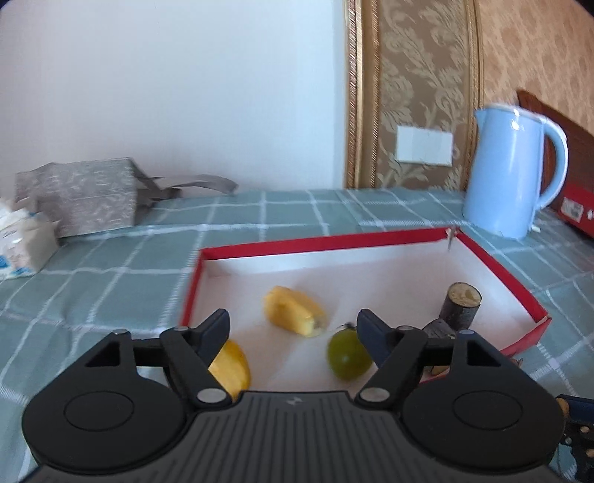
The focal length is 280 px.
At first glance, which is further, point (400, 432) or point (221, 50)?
point (221, 50)

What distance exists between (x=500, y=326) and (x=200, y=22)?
0.829 metres

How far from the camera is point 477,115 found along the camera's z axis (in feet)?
1.278

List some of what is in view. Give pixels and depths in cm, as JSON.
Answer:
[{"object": "red tray", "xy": [498, 275], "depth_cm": 24.6}]

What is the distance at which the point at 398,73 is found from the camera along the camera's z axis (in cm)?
53.2

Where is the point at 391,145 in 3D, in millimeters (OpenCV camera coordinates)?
(236, -251, 614)

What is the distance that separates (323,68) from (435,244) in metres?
0.530

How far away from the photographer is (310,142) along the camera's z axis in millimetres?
681

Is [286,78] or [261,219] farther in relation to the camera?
[286,78]

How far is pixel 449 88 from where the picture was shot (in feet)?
1.817

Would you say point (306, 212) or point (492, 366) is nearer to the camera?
point (492, 366)

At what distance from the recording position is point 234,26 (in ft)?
1.692

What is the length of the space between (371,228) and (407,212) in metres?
0.120

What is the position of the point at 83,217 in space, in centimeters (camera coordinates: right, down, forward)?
(-36.0, -5.2, 37.4)

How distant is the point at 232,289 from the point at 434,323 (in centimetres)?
19.0

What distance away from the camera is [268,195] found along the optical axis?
1.761 ft

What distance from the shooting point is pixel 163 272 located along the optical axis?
306mm

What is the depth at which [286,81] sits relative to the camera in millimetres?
601
